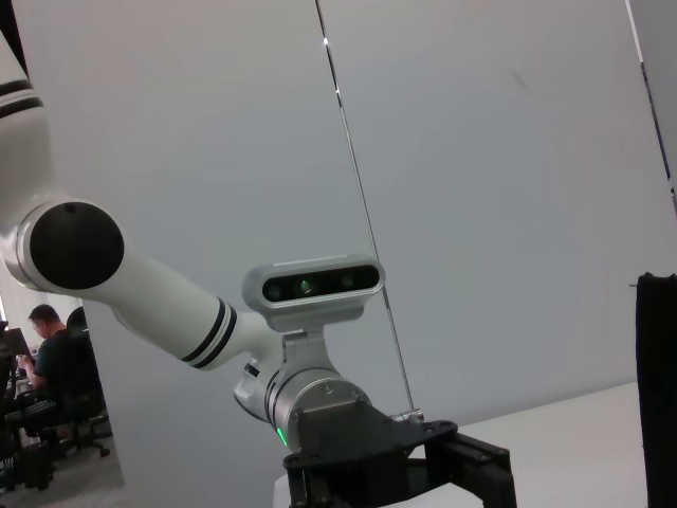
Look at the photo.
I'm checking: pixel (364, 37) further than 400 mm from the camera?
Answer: yes
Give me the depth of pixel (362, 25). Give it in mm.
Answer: I'd estimate 854 mm.
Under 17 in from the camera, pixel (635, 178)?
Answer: no
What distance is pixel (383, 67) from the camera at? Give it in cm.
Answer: 85.5 cm.
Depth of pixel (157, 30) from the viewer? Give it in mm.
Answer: Somewhere near 848 mm.
